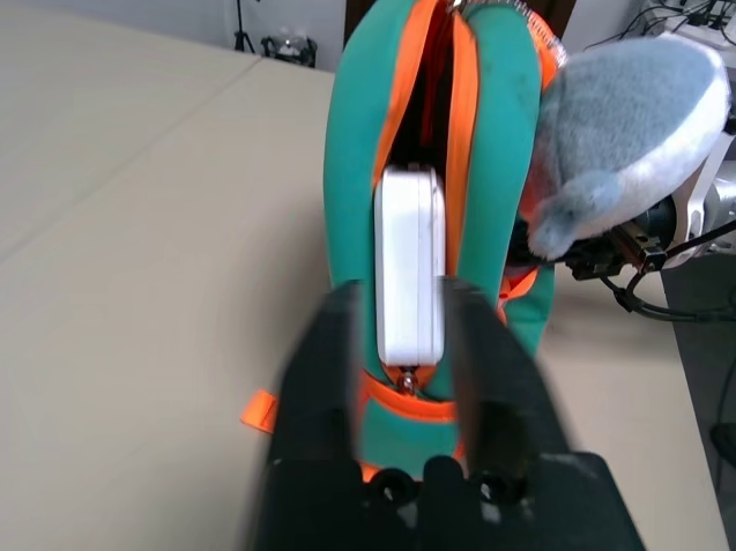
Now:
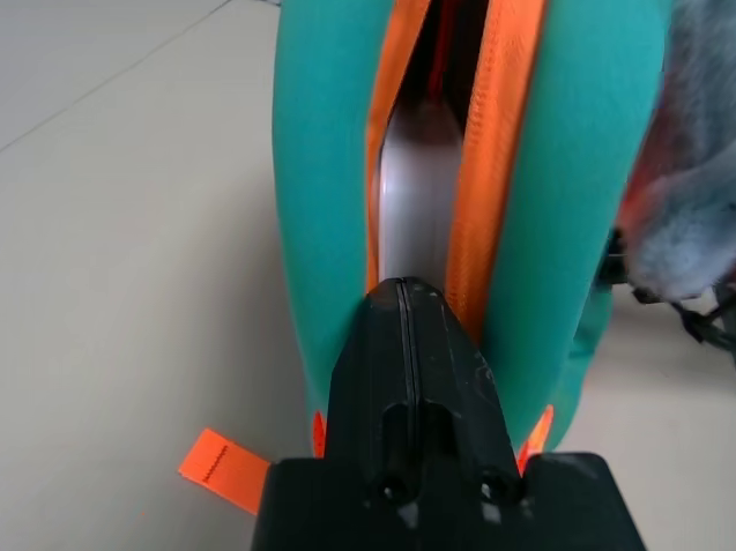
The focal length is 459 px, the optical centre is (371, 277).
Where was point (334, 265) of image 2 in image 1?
[366, 238]
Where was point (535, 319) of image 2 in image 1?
[470, 262]
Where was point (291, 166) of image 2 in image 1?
[345, 189]
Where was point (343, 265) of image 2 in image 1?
[371, 238]
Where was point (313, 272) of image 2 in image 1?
[355, 242]
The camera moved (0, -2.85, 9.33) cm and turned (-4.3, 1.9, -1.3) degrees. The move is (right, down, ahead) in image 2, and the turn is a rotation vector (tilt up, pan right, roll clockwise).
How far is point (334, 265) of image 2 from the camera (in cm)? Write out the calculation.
Match in image 1: (366, 238)
Lens distortion: small
Without the rotation = (366, 238) rotated by (4.3, -1.9, 1.3) degrees = (352, 203)
Parallax in y = 203 - 265 = -62 px
Pixels from centre = 203 - 277 = -74 px
Depth = (focal length * move down - pixels from centre * move ahead) / parallax = (459 * (-2.85) - (-74) * 9.33) / (-62) = (-1308.15 - (-690.42)) / (-62) = -617.73 / (-62) = 10.0 cm
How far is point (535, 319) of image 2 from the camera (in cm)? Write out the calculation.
Match in image 1: (470, 262)
Lens distortion: small
Without the rotation = (470, 262) rotated by (4.3, -1.9, 1.3) degrees = (455, 230)
Parallax in y = 230 - 319 = -89 px
Pixels from centre = 230 - 277 = -47 px
Depth = (focal length * move down - pixels from centre * move ahead) / parallax = (459 * (-2.85) - (-47) * 9.33) / (-89) = (-1308.15 - (-438.51)) / (-89) = -869.64 / (-89) = 9.8 cm
